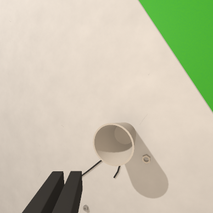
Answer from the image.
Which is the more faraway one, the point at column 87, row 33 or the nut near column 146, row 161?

The point at column 87, row 33.

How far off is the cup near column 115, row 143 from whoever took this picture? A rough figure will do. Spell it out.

Two hundred eighty-six millimetres.

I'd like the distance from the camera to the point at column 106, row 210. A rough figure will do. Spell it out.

Three hundred twenty-one millimetres.

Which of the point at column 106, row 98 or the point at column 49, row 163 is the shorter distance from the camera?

The point at column 106, row 98.

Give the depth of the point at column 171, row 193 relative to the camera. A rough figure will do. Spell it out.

Two hundred sixty-two millimetres.

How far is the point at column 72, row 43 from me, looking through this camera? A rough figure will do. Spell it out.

Three hundred forty-one millimetres.

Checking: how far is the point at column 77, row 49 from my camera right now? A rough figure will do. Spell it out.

Three hundred thirty-five millimetres.

